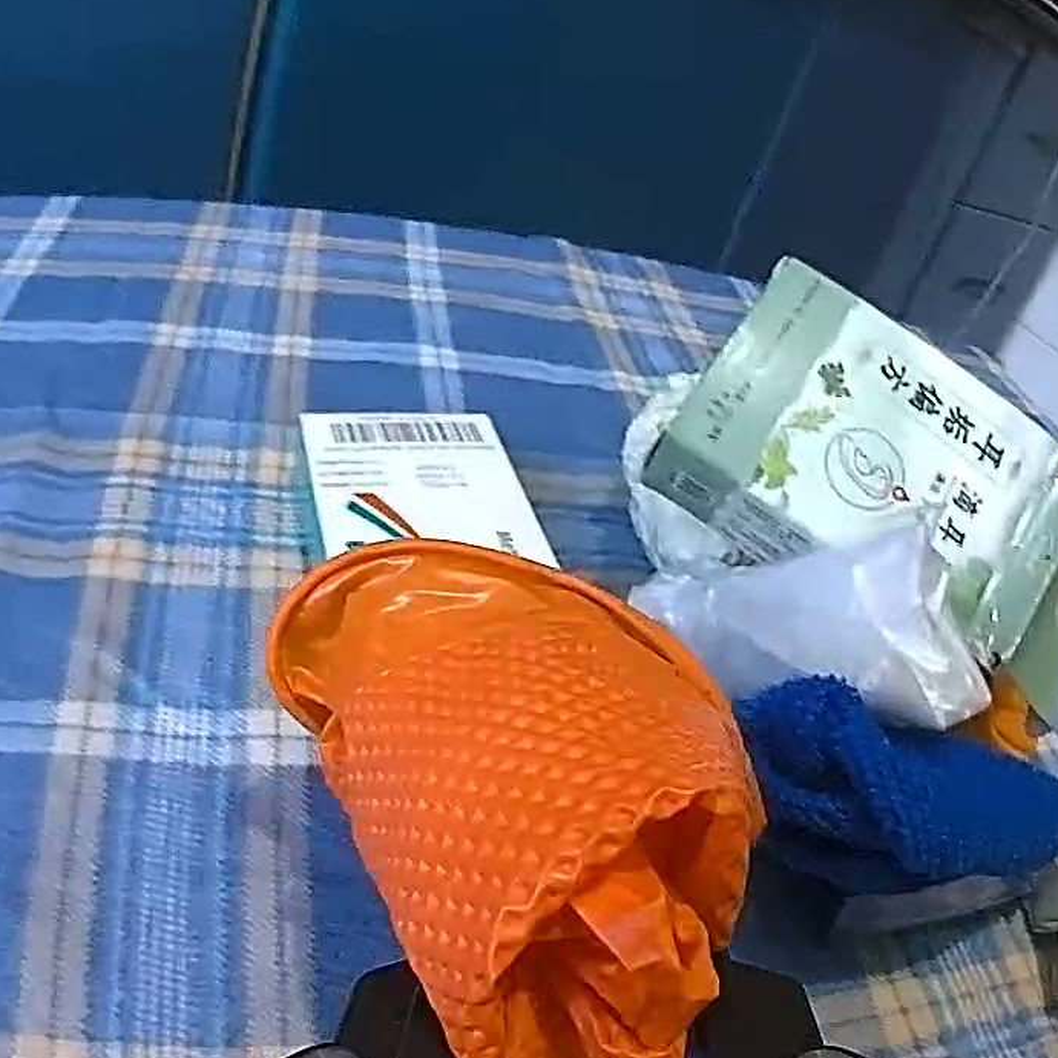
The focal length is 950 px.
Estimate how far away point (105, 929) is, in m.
0.14
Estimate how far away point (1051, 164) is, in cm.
104.7
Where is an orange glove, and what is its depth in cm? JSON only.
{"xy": [525, 824], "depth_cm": 8.2}
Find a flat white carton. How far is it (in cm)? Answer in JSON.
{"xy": [417, 486], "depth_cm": 20.7}
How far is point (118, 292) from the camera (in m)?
0.27
